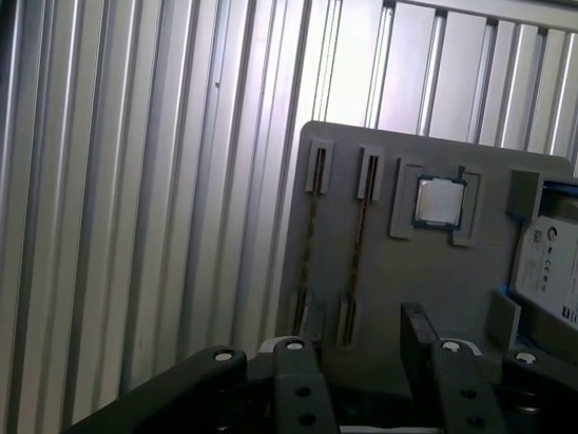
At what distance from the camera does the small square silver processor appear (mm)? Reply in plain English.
That's 297 millimeters.
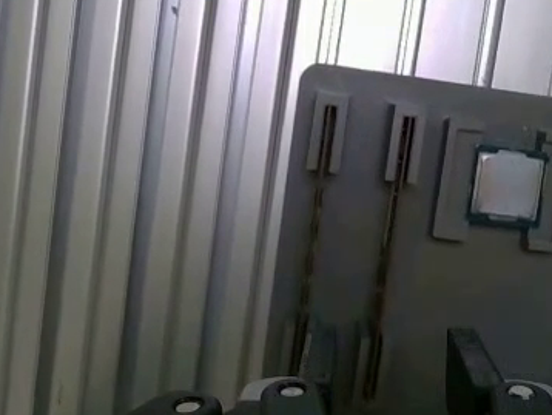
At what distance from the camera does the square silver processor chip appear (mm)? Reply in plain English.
That's 290 millimeters.
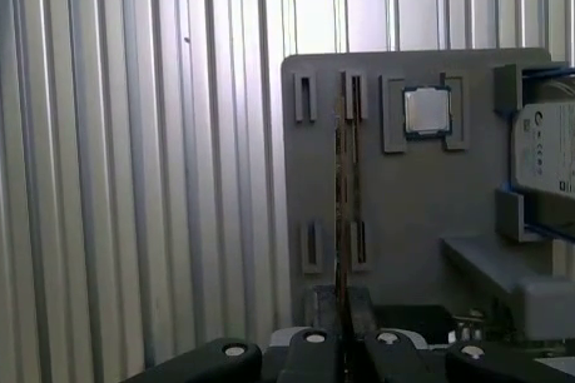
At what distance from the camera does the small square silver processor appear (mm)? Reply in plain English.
That's 360 millimeters.
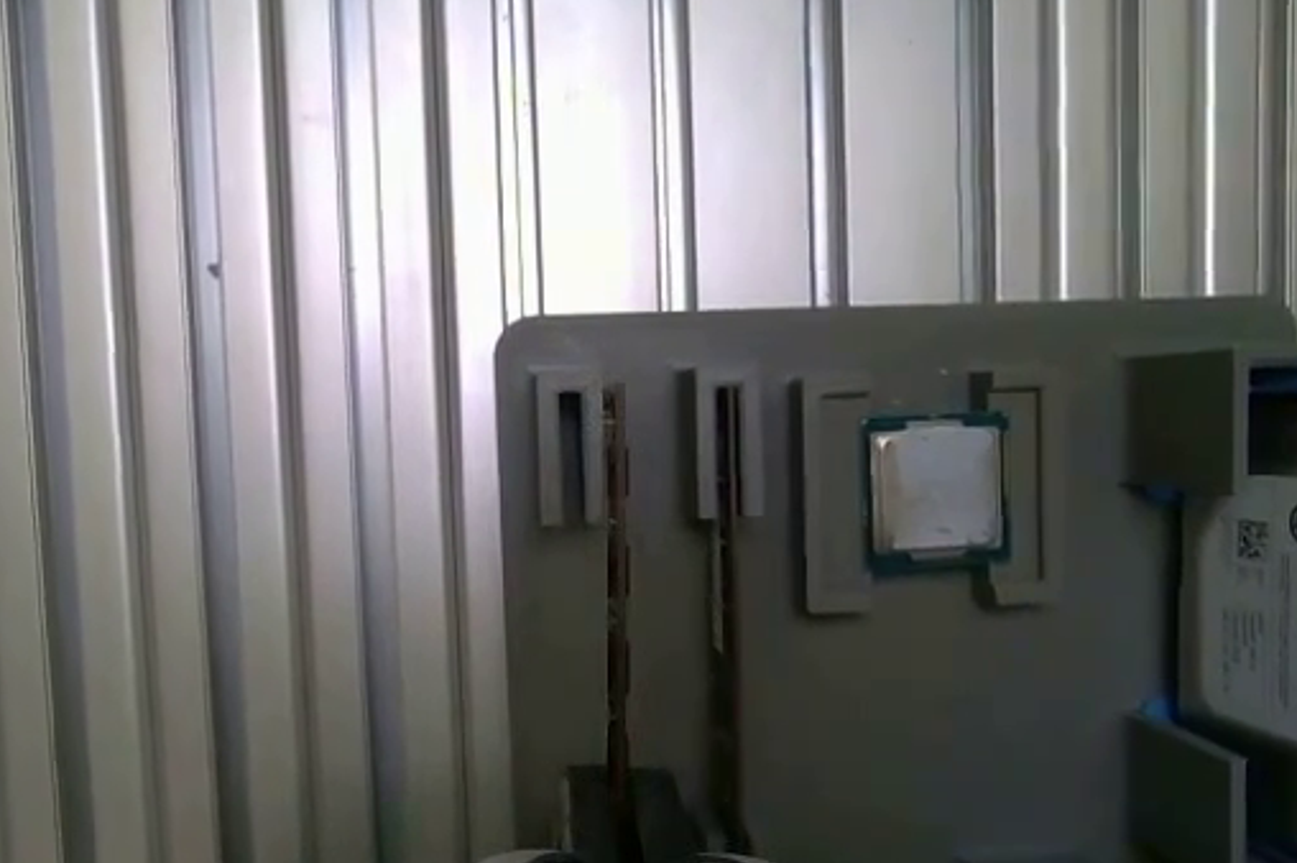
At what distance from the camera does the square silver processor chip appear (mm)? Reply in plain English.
That's 240 millimeters.
